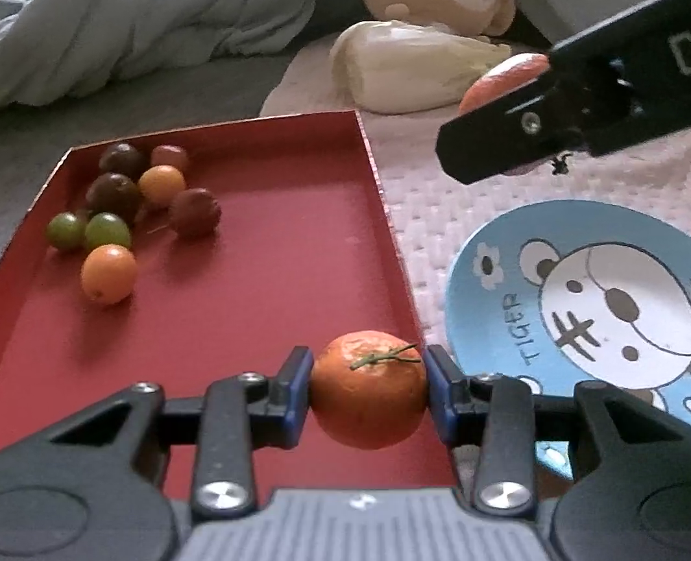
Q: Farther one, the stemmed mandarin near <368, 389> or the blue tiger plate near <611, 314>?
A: I'd go with the blue tiger plate.
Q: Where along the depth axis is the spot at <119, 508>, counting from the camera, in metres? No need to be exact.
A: 0.06 m or so.
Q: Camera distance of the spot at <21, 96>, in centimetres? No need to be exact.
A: The spot at <21, 96> sits about 40 cm away.
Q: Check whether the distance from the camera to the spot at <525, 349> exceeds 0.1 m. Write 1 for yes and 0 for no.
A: 1
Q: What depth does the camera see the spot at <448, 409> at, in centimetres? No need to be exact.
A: Roughly 10 cm from the viewpoint.
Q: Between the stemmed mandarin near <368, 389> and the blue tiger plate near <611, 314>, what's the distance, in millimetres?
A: Straight line: 194 mm.
